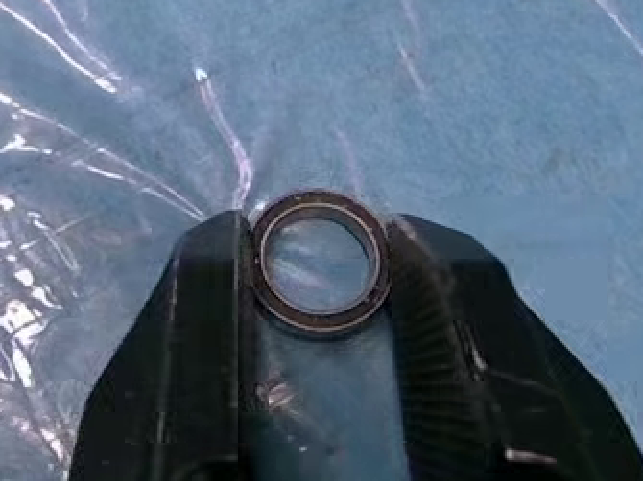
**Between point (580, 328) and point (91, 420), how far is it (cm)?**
roughly 6.9 cm

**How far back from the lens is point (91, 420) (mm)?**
The camera is 66 mm from point (91, 420).

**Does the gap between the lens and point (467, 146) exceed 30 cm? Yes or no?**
no

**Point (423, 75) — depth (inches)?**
Estimated at 4.6 in.

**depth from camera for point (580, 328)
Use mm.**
About 108 mm from the camera.

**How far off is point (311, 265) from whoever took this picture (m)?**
Looks like 0.106 m.

